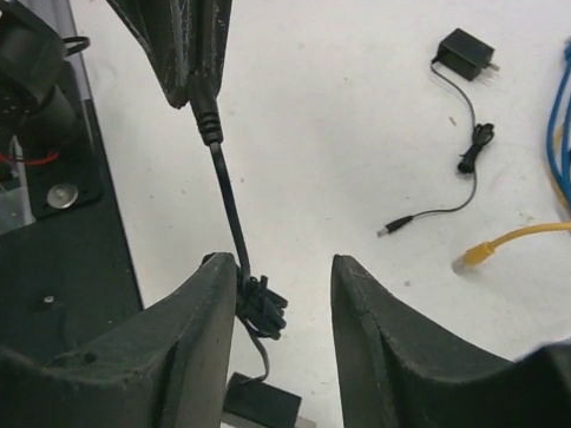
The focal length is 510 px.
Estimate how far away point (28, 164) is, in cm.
52.7
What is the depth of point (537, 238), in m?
0.460
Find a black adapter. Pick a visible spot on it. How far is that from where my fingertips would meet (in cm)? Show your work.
Where the fingertips would meet: pixel (282, 263), depth ≈ 14.9 cm
Black adapter: pixel (464, 54), depth ≈ 53.8 cm
Forward = object depth - fingertip depth = 53.8 - 14.9 = 38.9 cm
Right of the fingertips ≈ 18.4 cm
Down from the fingertips ≈ -17.2 cm
Total distance = √(forward² + right² + down²) = √(38.9² + 18.4² + (-17.2)²) = 46.3 cm
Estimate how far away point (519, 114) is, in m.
0.527
